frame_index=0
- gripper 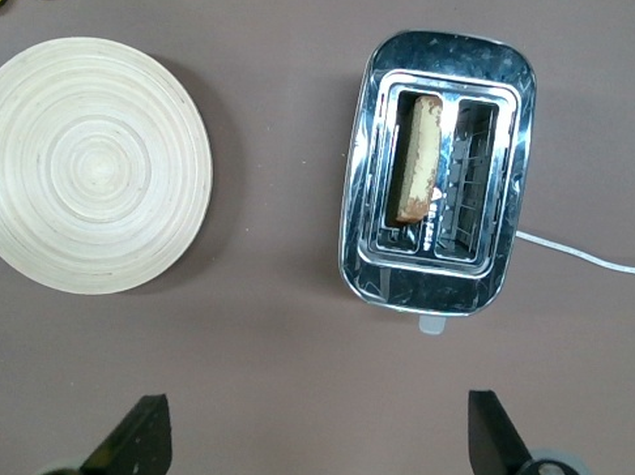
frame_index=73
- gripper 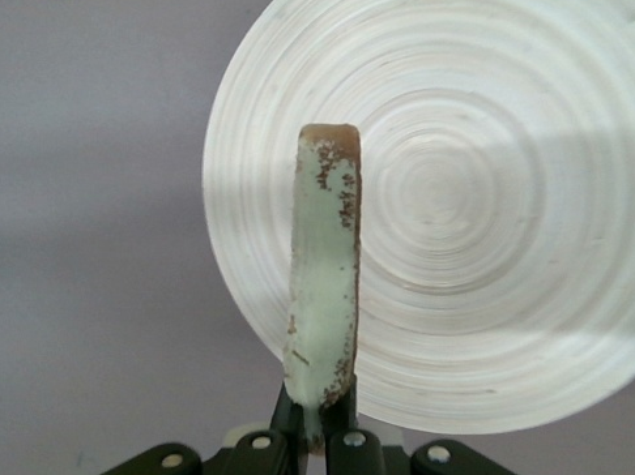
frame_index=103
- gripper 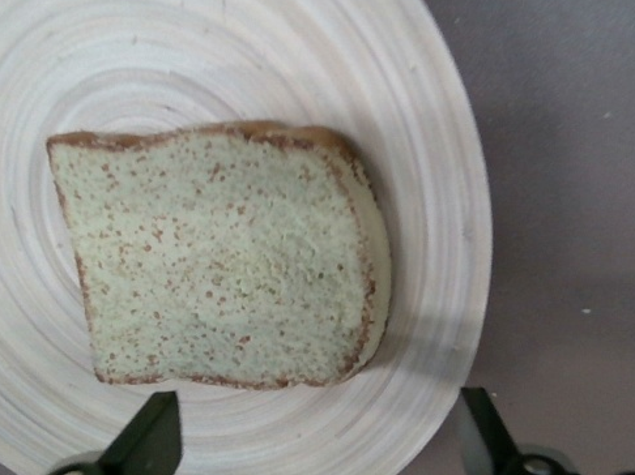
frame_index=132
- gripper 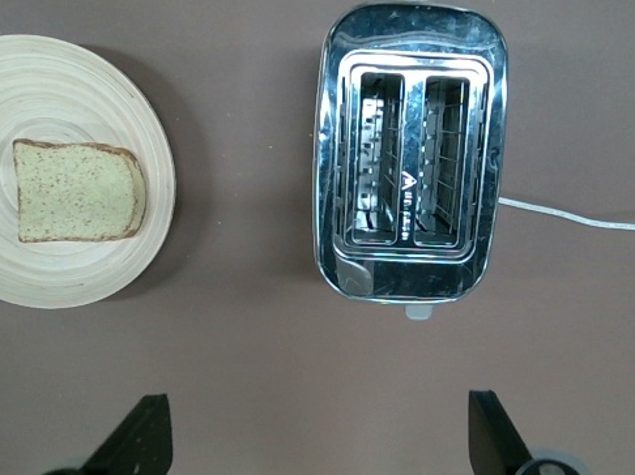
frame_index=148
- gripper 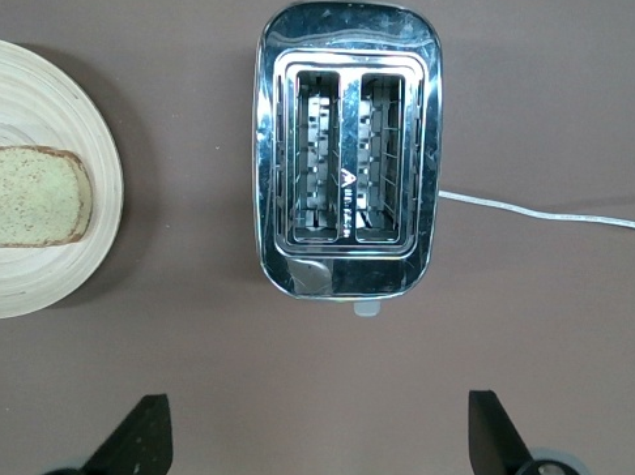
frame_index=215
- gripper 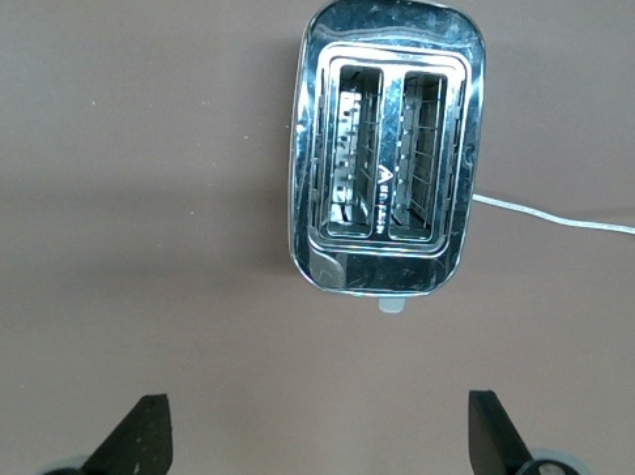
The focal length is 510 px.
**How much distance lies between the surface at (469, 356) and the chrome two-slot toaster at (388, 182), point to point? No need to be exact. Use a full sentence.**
The 3D distance between the surface at (469, 356) and the chrome two-slot toaster at (388, 182) comes to 34cm.

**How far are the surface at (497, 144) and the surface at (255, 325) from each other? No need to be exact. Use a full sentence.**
The actual distance between the surface at (497, 144) and the surface at (255, 325) is close to 37cm.

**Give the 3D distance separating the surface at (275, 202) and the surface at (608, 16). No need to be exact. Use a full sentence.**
As the crow flies, the surface at (275, 202) to the surface at (608, 16) is 44cm.

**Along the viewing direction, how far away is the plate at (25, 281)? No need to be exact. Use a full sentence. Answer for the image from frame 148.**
The z-distance from the camera to the plate at (25, 281) is 60cm.

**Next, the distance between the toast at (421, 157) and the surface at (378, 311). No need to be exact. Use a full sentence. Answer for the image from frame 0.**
The vector from the toast at (421, 157) to the surface at (378, 311) has a length of 29cm.

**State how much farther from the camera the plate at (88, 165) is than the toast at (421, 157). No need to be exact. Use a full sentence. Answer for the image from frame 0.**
With the toast at (421, 157) set to zero depth, the plate at (88, 165) sits at 24cm.

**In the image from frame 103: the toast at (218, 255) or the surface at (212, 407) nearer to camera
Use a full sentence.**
Between the surface at (212, 407) and the toast at (218, 255), the nearer to the camera turns out to be the toast at (218, 255).

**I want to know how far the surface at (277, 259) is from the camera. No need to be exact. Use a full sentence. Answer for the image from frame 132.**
In camera coordinates, the surface at (277, 259) has a depth of 62cm.

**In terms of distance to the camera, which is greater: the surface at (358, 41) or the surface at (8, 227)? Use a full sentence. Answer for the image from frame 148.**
Checking the surface at (358, 41) against the surface at (8, 227), the farther from the camera turns out to be the surface at (8, 227).

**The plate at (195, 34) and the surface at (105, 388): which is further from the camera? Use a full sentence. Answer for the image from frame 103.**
Of the plate at (195, 34) and the surface at (105, 388), the one farther from the camera is the surface at (105, 388).

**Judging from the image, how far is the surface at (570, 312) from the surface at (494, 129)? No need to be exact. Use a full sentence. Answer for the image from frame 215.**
As the crow flies, the surface at (570, 312) to the surface at (494, 129) is 26cm.

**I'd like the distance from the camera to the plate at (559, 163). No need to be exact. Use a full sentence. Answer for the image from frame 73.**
The camera is separated from the plate at (559, 163) by 28cm.

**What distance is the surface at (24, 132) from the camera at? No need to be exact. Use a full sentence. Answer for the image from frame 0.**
The z-distance from the camera to the surface at (24, 132) is 63cm.

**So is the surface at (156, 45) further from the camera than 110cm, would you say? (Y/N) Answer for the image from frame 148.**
N

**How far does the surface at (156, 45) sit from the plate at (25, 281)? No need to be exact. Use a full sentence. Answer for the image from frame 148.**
A string stretched from the plate at (25, 281) to the surface at (156, 45) would measure 31cm.

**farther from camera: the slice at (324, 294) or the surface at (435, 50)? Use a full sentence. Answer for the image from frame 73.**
Given the slice at (324, 294) and the surface at (435, 50), the farther one from the lens is the surface at (435, 50).

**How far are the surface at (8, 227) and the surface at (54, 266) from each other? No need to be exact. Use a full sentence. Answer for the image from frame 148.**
The surface at (8, 227) and the surface at (54, 266) are 6cm apart.

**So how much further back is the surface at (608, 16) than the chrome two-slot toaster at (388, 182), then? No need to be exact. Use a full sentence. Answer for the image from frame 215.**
Depth-wise, the surface at (608, 16) exceeds the chrome two-slot toaster at (388, 182) by 13cm.

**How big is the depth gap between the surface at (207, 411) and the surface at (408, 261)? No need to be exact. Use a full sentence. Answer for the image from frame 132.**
From the camera, the surface at (207, 411) is more distant than the surface at (408, 261) by 25cm.

